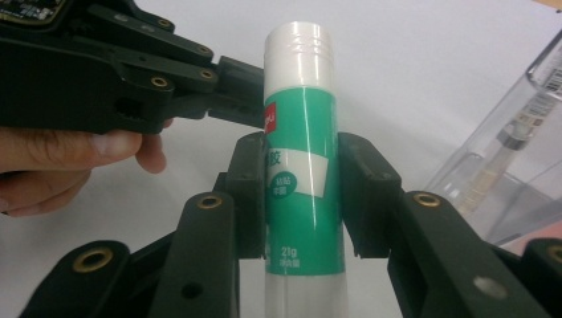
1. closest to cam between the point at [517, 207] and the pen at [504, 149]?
The pen at [504, 149].
